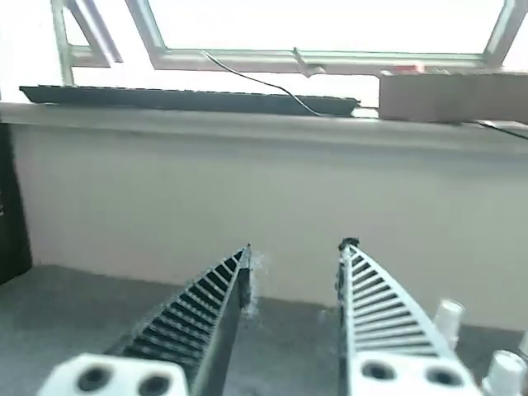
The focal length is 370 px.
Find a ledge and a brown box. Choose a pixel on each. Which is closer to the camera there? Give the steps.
Ledge: pixel (165, 115), depth ≈ 48.7 cm
Brown box: pixel (450, 95), depth ≈ 41.3 cm
Compare the depths: 41.3 < 48.7
Answer: brown box
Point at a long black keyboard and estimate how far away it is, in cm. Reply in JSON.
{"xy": [182, 96], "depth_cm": 47.4}
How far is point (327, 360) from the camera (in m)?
0.41
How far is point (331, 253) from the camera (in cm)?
52.8
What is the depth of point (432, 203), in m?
0.48
